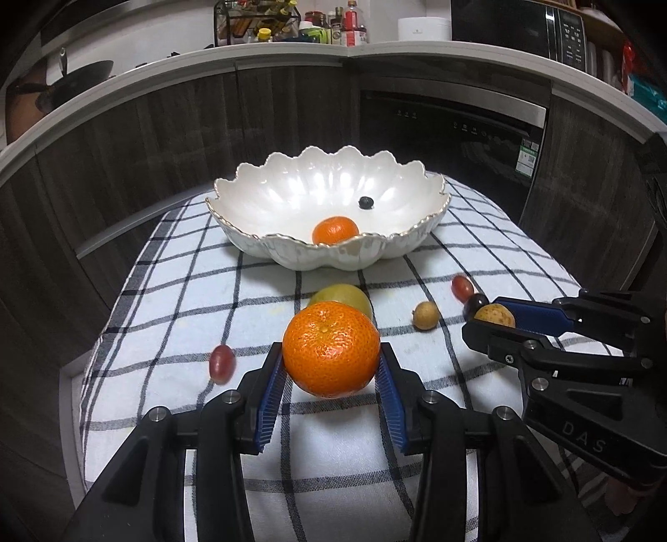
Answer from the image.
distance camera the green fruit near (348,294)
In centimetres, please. 17 centimetres.
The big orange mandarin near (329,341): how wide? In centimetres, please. 4 centimetres.
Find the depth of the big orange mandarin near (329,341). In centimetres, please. 10 centimetres.
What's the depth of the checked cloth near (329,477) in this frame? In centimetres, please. 12 centimetres.
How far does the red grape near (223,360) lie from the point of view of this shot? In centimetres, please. 17 centimetres.
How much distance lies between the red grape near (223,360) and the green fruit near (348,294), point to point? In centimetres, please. 10 centimetres.
